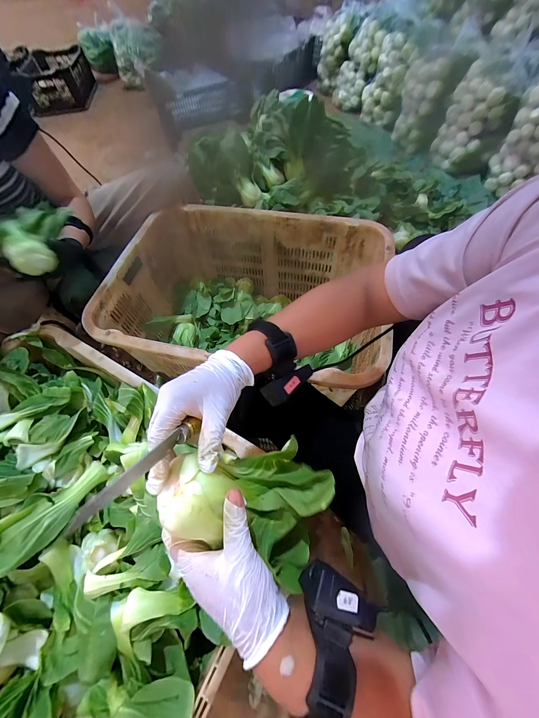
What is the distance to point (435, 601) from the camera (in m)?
0.200

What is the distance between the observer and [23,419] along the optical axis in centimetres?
49.0

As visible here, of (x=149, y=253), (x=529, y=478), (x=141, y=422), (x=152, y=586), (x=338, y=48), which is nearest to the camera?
(x=529, y=478)

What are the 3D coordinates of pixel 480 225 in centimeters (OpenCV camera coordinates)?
(19.8, -12.5, 24.9)

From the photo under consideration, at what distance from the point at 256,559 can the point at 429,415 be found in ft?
0.649

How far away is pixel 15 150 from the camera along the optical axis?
1.800ft

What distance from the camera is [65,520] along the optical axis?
1.323 ft

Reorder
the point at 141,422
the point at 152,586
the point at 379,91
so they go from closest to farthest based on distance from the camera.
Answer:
the point at 152,586, the point at 141,422, the point at 379,91

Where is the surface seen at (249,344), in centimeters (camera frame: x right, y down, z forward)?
(-2.3, -1.7, 30.8)

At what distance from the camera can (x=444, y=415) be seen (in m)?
0.227

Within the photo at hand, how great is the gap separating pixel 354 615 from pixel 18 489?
19.69 inches

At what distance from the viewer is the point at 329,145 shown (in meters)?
0.834

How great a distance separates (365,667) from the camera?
0.727 ft

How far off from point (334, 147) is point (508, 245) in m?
0.860

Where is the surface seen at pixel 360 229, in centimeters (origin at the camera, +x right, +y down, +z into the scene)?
(24.1, -34.6, 70.3)

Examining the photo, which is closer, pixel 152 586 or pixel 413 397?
pixel 413 397

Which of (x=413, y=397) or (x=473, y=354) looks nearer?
(x=473, y=354)

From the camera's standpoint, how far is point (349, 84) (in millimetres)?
1714

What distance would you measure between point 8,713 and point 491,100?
2.136 metres

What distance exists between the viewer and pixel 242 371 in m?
0.293

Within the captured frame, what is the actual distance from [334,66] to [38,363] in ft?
8.057

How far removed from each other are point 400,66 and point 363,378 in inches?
72.97

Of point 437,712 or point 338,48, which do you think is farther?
point 338,48
